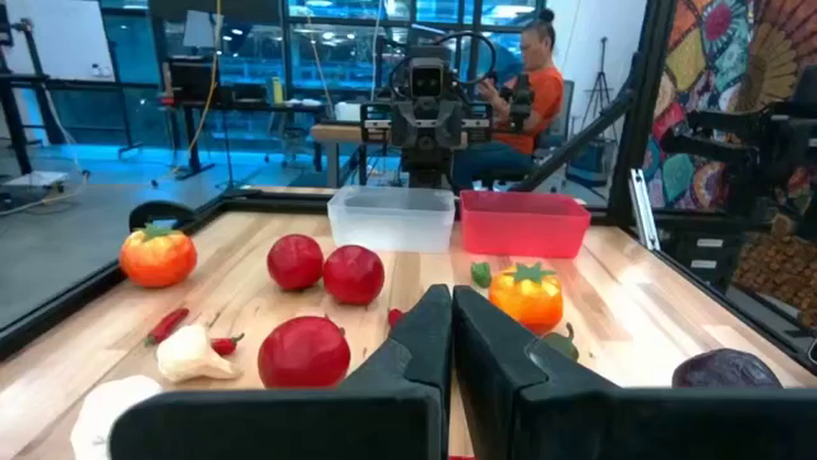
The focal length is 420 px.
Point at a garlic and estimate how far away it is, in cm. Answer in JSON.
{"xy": [188, 358], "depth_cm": 32.8}
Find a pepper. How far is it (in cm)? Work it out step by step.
Pixel: (180, 313)
Edges: (148, 344), (184, 308)
Apparent size = √((184 - 148)² + (344 - 308)²) = 51 px
True size ≈ 5.0 cm
Depth = focal length × true size / apparent size = 420 × 5.0 / 51 = 41.2 cm
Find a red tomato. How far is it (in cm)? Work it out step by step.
Pixel: (304, 355)
Edges: (259, 353), (348, 351)
Apparent size = √((348 - 259)² + (353 - 351)²) = 89 px
True size ≈ 6.5 cm
Depth = focal length × true size / apparent size = 420 × 6.5 / 89 = 30.7 cm
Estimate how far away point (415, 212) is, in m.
0.583
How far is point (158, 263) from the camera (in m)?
0.457
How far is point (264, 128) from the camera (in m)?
3.962
